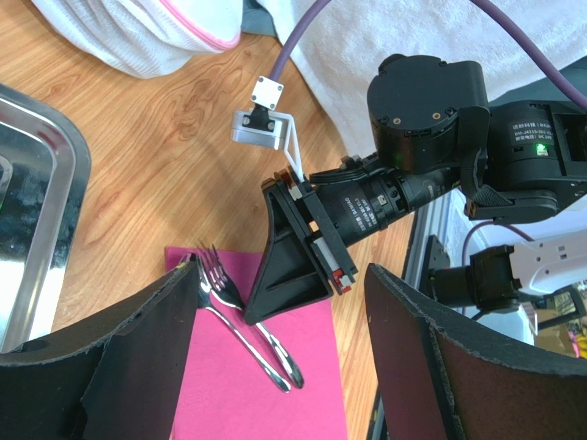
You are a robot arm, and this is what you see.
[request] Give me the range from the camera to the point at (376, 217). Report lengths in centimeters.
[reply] ~30.1 centimeters
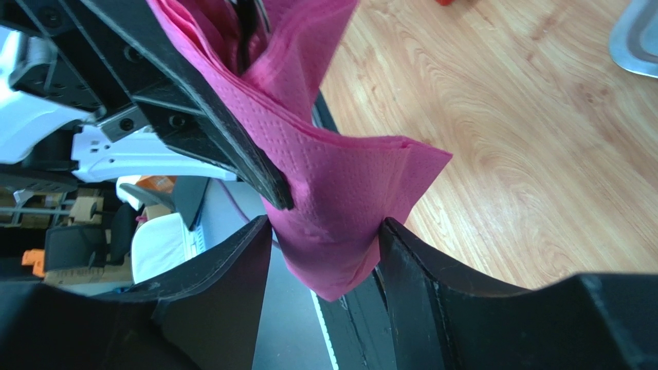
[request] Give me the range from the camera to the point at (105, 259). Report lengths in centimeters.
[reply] ~329.9 centimeters
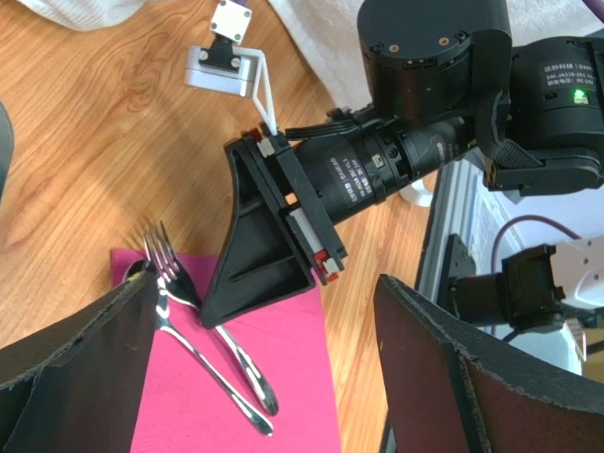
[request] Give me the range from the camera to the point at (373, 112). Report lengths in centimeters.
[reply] ~29.7 centimeters
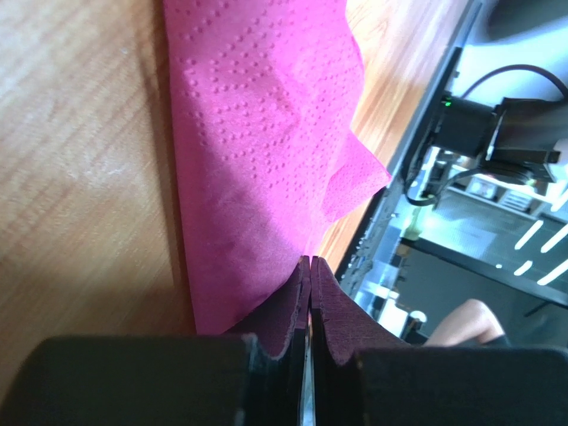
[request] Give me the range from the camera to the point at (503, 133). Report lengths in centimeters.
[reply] ~39.8 centimeters
